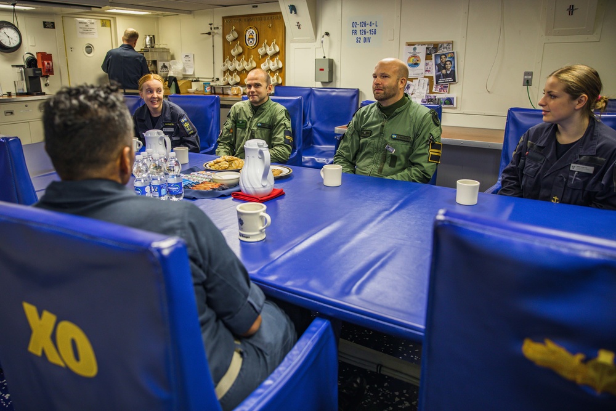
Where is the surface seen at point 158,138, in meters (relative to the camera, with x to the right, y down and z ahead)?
(-0.76, -0.34, 2.38)

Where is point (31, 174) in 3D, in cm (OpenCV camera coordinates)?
(-131, -15, 222)

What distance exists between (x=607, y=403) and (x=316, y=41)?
16.7 feet

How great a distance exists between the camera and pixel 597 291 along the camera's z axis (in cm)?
63

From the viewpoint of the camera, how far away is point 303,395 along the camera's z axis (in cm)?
109

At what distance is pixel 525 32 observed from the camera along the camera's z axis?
13.5ft

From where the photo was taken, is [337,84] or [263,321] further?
[337,84]

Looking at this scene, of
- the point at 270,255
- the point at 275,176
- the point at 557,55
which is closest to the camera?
the point at 270,255

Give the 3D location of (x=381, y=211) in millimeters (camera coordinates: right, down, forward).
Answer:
(283, 21, 1808)

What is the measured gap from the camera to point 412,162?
264 centimetres

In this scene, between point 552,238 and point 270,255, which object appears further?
point 270,255

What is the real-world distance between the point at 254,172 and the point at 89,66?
6077mm

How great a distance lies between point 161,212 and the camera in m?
0.85

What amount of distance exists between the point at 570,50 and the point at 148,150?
3.54m

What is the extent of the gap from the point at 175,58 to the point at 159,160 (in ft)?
18.5

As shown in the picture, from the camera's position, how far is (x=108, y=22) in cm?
693

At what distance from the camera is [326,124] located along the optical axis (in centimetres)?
454

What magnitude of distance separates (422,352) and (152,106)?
9.46ft

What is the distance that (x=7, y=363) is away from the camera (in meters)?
0.95

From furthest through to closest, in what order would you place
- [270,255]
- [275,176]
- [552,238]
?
1. [275,176]
2. [270,255]
3. [552,238]

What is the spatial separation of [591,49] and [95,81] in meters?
6.32

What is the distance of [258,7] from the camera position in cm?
588
